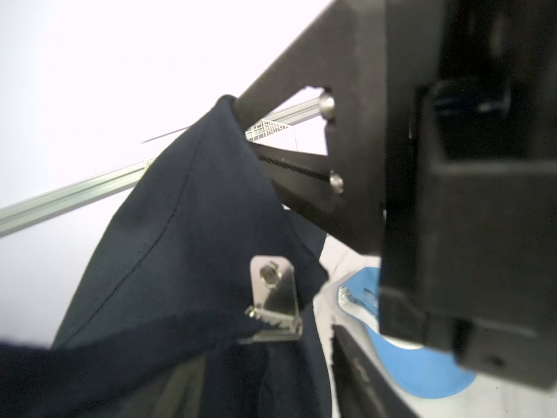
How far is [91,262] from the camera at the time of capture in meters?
0.10

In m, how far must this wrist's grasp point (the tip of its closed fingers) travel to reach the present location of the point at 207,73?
0.49

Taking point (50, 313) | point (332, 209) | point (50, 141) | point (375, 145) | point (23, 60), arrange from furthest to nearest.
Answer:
point (50, 313), point (50, 141), point (23, 60), point (332, 209), point (375, 145)

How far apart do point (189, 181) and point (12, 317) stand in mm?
661

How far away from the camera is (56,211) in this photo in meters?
0.42

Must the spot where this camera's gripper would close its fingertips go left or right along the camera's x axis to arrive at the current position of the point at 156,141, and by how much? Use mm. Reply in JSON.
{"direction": "left", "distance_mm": 240}

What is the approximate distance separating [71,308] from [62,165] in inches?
17.30

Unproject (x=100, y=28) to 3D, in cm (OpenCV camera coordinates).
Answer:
(-28.8, -27.4, 36.4)

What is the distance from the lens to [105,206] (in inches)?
18.14

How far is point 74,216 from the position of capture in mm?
443

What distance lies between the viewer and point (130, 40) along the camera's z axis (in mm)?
385

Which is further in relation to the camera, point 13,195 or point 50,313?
point 50,313

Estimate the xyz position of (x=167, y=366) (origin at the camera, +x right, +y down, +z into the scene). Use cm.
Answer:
(-4.0, 5.3, 8.4)

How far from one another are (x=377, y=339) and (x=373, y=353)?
1.02 inches

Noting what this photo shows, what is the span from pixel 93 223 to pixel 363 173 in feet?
1.86

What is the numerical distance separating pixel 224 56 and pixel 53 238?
0.47m

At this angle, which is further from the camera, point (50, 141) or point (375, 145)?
point (50, 141)

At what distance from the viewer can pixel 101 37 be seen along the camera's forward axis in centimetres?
36.9

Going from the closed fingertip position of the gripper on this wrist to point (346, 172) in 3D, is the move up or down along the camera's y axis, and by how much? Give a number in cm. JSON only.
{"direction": "up", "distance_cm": 5.8}

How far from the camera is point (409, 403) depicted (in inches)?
15.44

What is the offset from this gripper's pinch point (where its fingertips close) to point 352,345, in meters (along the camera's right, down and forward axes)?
(0.029, -0.005, -0.012)

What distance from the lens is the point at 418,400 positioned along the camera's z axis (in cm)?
39.2

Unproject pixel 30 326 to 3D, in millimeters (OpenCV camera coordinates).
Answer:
(-523, 233, 476)

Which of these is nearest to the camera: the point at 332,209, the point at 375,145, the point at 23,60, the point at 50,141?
the point at 375,145

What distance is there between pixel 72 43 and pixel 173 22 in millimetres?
160

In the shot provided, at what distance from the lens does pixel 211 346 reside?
0.08m
